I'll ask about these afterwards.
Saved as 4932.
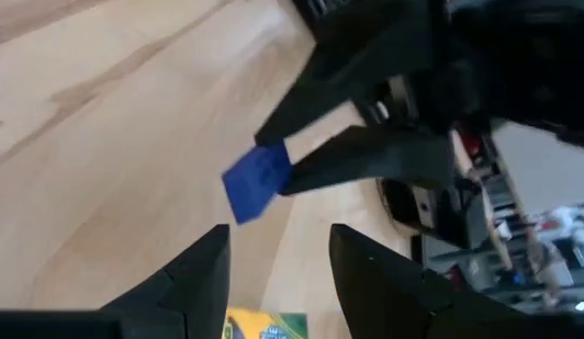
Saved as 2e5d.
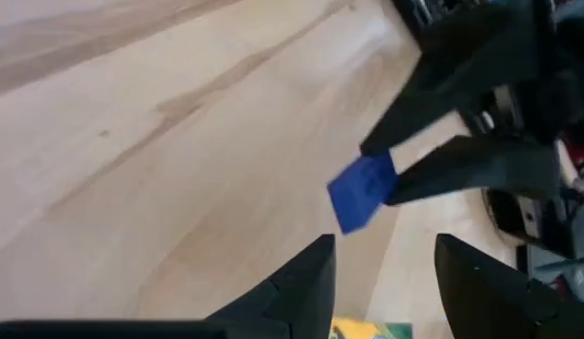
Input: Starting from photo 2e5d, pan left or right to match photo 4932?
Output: right
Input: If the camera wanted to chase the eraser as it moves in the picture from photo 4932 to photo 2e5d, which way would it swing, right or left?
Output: right
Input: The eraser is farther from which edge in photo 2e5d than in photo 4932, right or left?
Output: left
